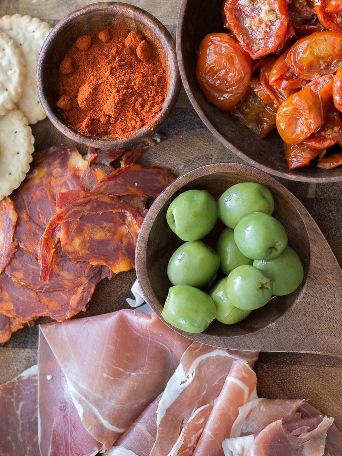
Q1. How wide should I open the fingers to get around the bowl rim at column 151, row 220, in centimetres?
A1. Around 8.3 cm across.

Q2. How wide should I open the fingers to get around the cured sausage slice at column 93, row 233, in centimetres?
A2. Around 3.9 cm across.

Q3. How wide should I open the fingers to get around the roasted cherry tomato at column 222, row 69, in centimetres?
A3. Around 2.5 cm across.

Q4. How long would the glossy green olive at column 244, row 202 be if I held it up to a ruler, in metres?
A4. I'd guess 0.025 m.

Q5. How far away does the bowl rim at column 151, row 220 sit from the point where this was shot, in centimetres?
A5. Depth: 27.8 cm.

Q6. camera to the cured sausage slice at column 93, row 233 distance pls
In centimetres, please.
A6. Roughly 31.3 cm.

